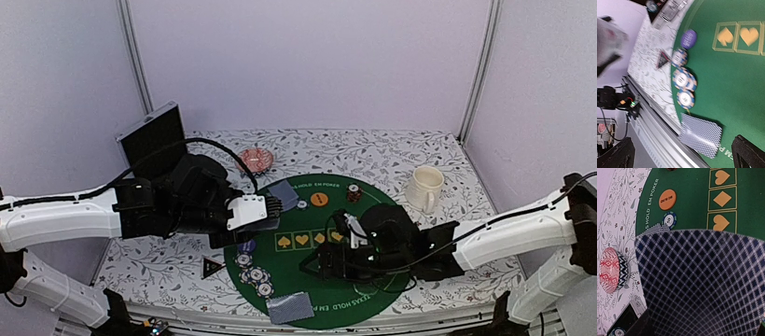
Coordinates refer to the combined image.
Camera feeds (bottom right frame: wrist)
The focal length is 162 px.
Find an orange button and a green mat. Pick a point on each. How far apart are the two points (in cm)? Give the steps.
Orange button: at (667, 199), depth: about 35.2 cm
Green mat: at (760, 190), depth: about 24.6 cm
Gap across the image: about 17.1 cm
Depth gap = 35.2 - 24.6 = 10.6 cm
Total distance = sqrt(gap across the image^2 + depth gap^2) = sqrt(17.1^2 + 10.6^2) = 20.1 cm
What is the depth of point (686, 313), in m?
0.06
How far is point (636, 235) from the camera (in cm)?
39.7
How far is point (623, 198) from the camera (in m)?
0.47
